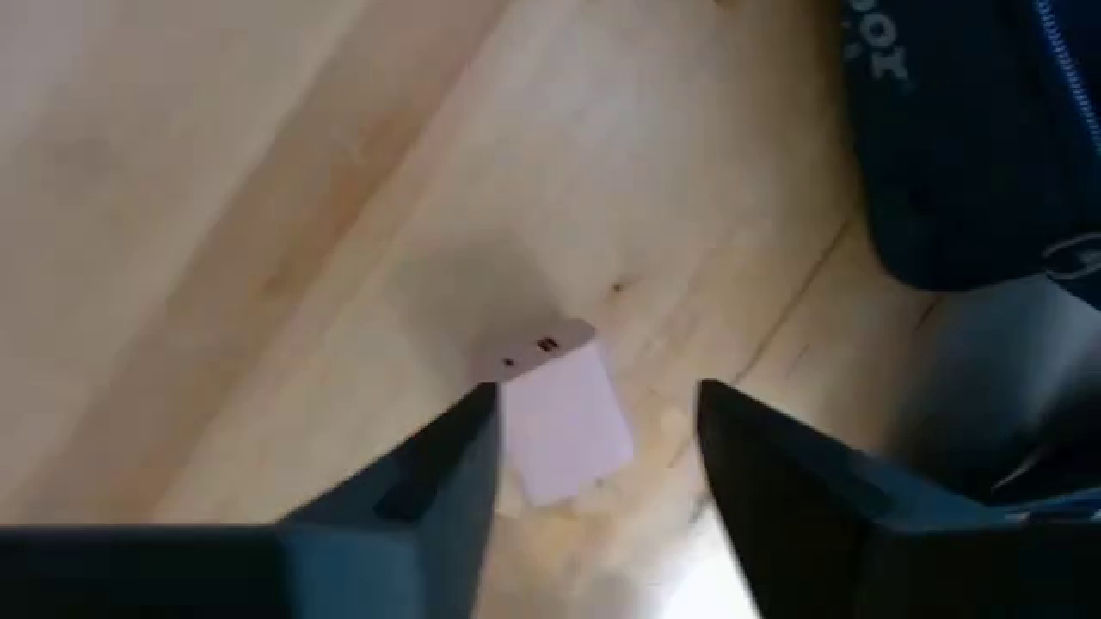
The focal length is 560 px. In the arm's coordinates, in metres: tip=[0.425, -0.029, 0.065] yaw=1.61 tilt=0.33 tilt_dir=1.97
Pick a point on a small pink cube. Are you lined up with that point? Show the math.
Small pink cube: pixel (559, 413)
Where the gripper would land: (511, 313)
Gap right in the image: about 0.007 m
Gap up in the image: about -0.023 m
Image right, in the arm's axes = (cos(yaw), sin(yaw)) = (cos(1.61), sin(1.61)) = (-0.039, 0.999)
Image up, in the arm's axes = (-sin(yaw), cos(yaw)) = (-0.999, -0.039)
Move = gap right * image right + gap up * image up = 0.007 * (-0.039, 0.999) + (-0.023) * (-0.999, -0.039) = (0.023, 0.008) m
Target = tip + move = (0.425, -0.029) + (0.023, 0.008) = (0.448, -0.021) m
Distance to move = sqrt(0.023^2 + 0.008^2) = 0.024 m
Lined up (within 0.02 m)? 0.024 >= 0.02, so no
